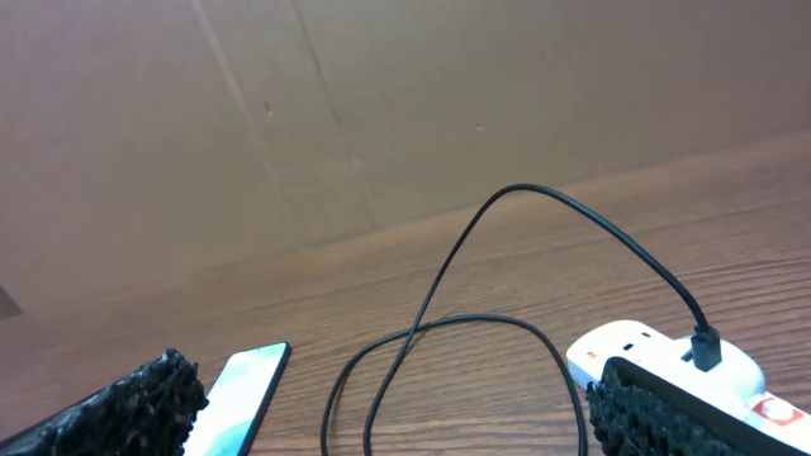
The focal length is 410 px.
Question: In 3D, how far are the fingertips from the phone at pixel (229, 419), in cm?
Answer: approximately 34.4 cm

Question: The gripper tips — how far from the black connector at pixel (705, 341), in cm?
Answer: approximately 19.5 cm

